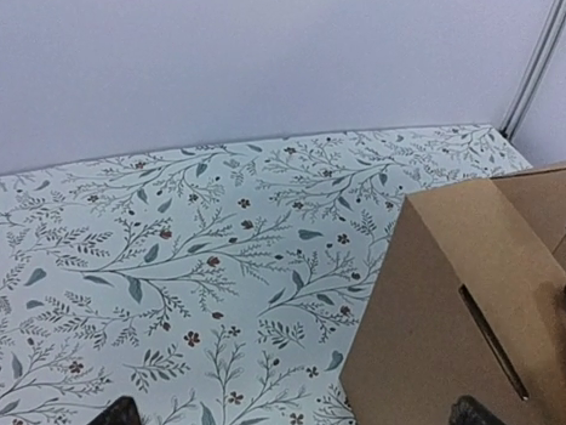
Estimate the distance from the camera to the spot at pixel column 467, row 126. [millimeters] 809 millimetres
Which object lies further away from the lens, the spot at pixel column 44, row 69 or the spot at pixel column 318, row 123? the spot at pixel column 318, row 123
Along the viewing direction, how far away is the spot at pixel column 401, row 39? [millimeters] 618 millimetres
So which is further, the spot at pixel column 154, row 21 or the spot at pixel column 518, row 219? the spot at pixel column 154, row 21
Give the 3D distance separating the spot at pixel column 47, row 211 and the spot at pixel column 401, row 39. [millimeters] 599 millimetres
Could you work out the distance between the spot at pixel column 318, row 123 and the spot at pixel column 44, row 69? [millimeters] 442 millimetres
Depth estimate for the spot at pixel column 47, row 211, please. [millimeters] 507 millimetres
